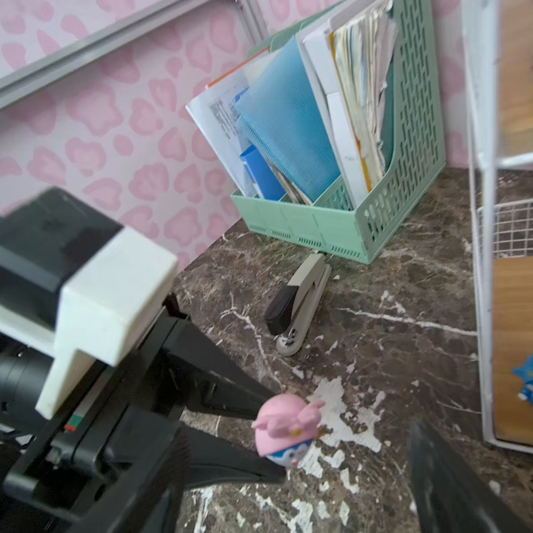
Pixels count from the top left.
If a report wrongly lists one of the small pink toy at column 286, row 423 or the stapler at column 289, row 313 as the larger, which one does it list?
the small pink toy
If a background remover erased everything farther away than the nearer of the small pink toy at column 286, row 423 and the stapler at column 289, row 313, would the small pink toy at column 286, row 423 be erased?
no
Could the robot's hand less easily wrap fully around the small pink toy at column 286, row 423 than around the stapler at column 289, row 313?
no
